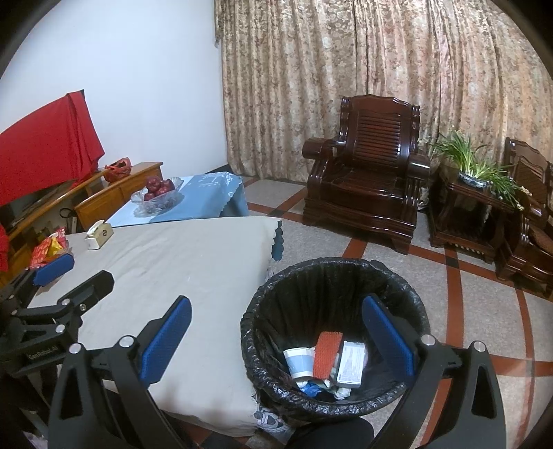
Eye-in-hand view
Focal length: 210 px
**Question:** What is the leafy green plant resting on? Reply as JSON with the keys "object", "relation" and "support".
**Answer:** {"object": "leafy green plant", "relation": "on", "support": "dark wooden side table"}

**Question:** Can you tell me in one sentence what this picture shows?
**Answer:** Black robot grippers with blue pads reach into a room with a cloth-covered table, a black-lined bin holding a few items, and carved wooden chairs in front of patterned curtains.

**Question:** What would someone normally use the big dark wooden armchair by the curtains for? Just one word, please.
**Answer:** Sitting

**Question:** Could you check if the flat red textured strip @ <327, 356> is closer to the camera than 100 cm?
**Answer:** yes

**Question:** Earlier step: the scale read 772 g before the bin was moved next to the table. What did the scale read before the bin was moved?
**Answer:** The scale read 772 g.

